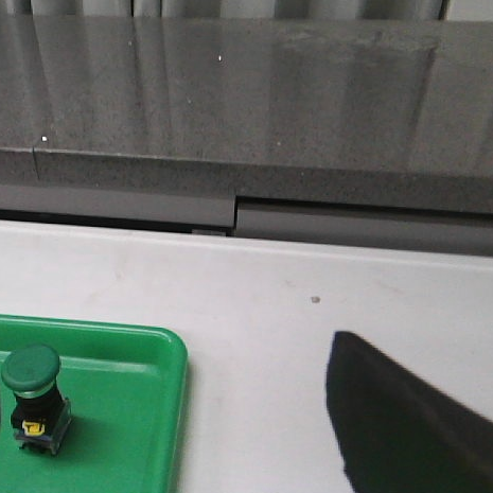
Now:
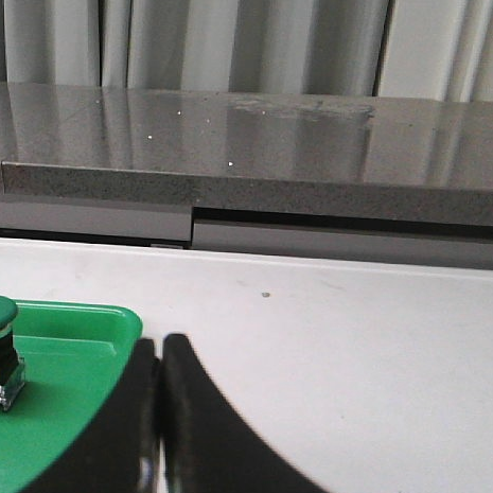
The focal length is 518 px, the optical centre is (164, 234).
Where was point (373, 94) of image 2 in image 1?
[441, 16]
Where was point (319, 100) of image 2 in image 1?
[378, 29]
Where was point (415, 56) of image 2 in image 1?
out of view
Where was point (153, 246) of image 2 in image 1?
[194, 233]
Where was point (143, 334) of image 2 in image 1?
[188, 358]
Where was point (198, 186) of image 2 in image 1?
[243, 174]
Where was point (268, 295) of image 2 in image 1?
[318, 300]
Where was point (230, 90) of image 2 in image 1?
[276, 15]
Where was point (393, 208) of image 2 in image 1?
[463, 199]
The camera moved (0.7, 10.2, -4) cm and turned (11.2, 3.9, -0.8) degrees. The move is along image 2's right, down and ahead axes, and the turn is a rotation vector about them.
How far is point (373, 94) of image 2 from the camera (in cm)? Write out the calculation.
In image 1: (441, 16)
Lens distortion: small
Corrected for the turn = (441, 16) rotated by (-11.2, -3.9, 0.8) degrees = (385, 136)
Parallax in y = 136 - 94 = 42 px
Pixels from centre = 136 - 234 = -98 px
Depth = (focal length × move down - pixels from centre × move ahead) / parallax = (518 × 10.2 - (-98) × (-4)) / 42 = (5283.6 - 392) / 42 = 4891.6 / 42 = 116.5 cm
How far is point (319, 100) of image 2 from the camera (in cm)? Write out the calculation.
In image 1: (378, 29)
Lens distortion: small
Corrected for the turn = (378, 29) rotated by (-11.2, -3.9, 0.8) degrees = (330, 145)
Parallax in y = 145 - 100 = 45 px
Pixels from centre = 145 - 234 = -89 px
Depth = (focal length × move down - pixels from centre × move ahead) / parallax = (518 × 10.2 - (-89) × (-4)) / 45 = (5283.6 - 356) / 45 = 4927.6 / 45 = 109.5 cm
